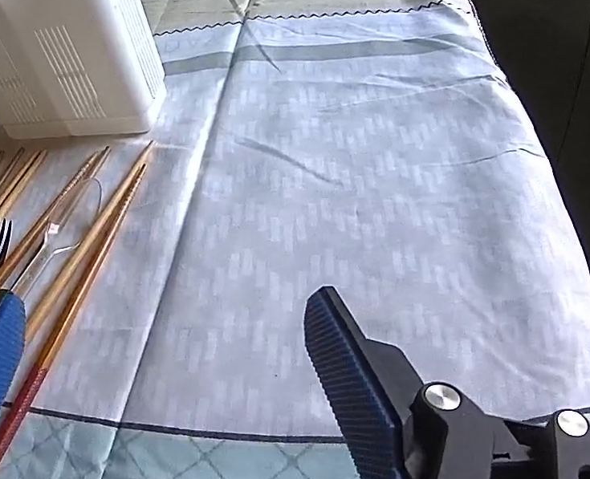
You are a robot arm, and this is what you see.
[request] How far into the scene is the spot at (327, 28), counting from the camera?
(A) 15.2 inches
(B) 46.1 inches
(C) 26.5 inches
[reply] A
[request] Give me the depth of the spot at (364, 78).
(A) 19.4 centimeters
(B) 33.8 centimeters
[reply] B
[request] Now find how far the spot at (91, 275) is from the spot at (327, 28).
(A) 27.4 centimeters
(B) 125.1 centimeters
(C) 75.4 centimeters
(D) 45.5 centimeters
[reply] A
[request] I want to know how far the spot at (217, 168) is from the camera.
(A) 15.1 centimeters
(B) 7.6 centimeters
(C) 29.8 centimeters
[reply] C
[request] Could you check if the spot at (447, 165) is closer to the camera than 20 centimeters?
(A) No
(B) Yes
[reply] A
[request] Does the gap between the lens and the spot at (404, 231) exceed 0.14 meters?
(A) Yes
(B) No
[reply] A
